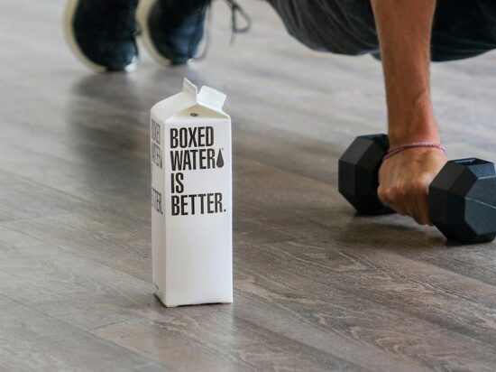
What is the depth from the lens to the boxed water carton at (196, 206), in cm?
247.9
